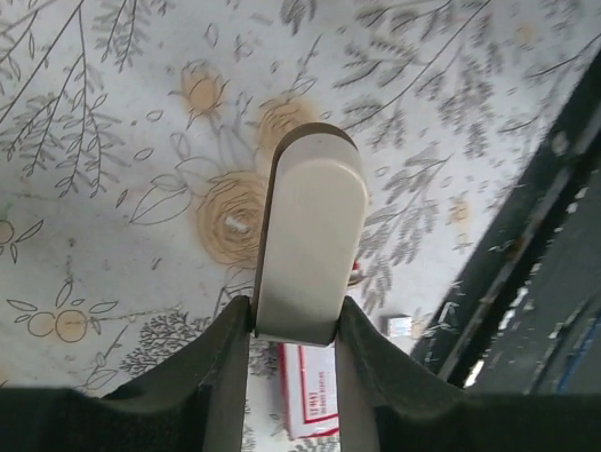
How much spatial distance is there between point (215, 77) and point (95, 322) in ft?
0.351

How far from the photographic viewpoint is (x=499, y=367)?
0.239m

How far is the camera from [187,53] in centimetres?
17.6

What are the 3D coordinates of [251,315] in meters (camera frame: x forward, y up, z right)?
(0.129, -0.026, -0.014)

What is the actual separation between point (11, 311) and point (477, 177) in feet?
0.701

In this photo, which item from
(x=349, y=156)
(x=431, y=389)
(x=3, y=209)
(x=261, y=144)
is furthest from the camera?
(x=261, y=144)

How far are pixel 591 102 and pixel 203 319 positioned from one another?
0.797 ft

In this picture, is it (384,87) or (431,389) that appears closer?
(431,389)

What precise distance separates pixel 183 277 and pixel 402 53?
0.462ft

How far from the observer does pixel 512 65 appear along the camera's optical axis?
23.0 centimetres

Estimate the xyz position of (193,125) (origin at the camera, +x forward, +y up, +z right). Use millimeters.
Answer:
(178, 40, -42)

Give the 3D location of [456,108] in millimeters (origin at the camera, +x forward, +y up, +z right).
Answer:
(220, 58, 76)

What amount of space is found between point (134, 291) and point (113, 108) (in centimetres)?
7.0

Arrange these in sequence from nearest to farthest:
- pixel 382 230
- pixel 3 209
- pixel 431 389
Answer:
pixel 431 389
pixel 3 209
pixel 382 230

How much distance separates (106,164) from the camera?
0.552 ft

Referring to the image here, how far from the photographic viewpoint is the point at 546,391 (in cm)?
24.9

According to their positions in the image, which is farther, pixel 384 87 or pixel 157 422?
pixel 384 87

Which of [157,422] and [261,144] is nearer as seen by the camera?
[157,422]

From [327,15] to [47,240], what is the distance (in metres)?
0.145

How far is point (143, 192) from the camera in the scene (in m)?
0.173

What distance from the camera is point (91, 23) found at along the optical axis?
0.164m

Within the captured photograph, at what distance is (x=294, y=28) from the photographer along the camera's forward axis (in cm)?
19.0

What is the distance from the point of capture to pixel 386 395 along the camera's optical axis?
0.069 m
